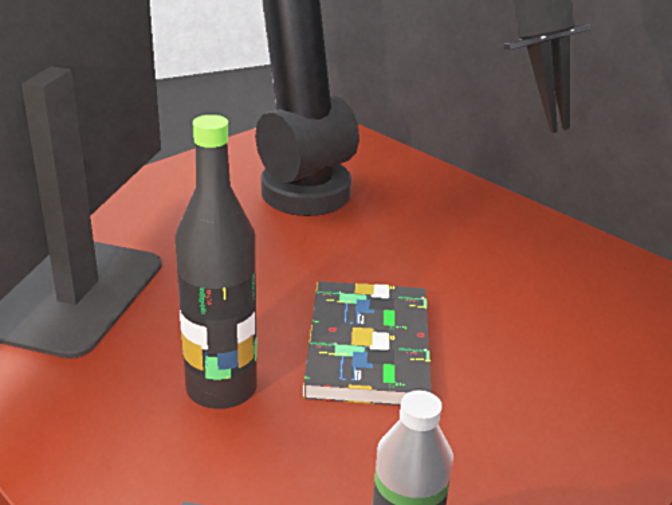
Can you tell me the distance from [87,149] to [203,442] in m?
0.396

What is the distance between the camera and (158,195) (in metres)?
1.264

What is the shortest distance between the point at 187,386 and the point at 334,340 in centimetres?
17.1

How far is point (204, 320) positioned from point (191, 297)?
2.6 centimetres

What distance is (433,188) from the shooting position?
4.315ft

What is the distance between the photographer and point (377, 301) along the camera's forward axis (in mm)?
1022

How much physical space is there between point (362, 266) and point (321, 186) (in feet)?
0.552

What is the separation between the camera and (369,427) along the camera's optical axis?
0.869 m

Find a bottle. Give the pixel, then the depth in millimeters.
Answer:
(216, 280), 798 millimeters

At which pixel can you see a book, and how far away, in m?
[368,344], 0.952 m

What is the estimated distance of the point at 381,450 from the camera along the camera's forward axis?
672 mm

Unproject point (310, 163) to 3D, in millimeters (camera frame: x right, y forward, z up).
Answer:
(-35, 1188, 123)

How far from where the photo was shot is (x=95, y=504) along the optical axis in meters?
0.769

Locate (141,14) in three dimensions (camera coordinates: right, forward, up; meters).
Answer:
(-0.248, 1.097, 0.304)

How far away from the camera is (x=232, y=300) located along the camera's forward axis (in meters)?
0.815

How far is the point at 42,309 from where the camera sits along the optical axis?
997 millimetres
